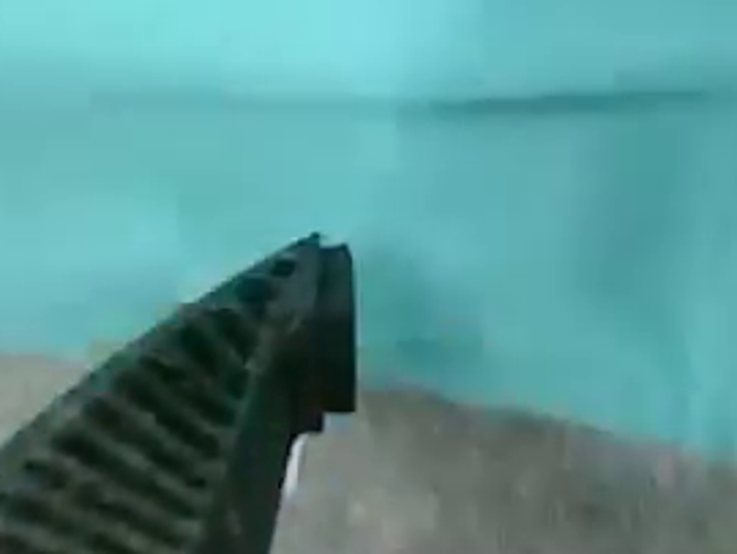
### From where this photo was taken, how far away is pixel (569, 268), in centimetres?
15.8 cm

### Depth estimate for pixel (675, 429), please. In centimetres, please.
16.9 cm

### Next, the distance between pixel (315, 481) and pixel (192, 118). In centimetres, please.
5.8 cm

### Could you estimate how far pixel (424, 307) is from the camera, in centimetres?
16.2 cm

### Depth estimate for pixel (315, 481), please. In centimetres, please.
18.3 cm

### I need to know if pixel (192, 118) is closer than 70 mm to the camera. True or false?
false

